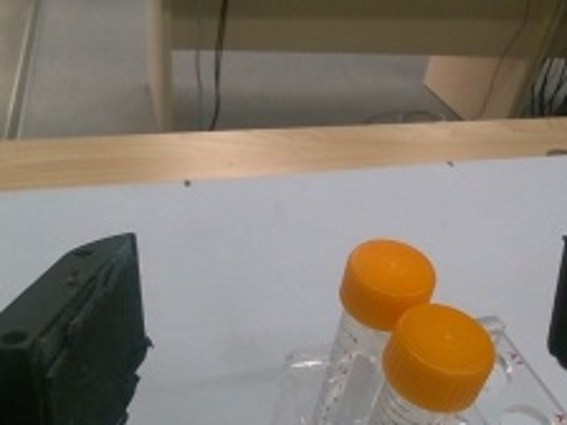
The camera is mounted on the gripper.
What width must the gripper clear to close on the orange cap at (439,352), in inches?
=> 0.8
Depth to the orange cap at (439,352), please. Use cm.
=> 10.7
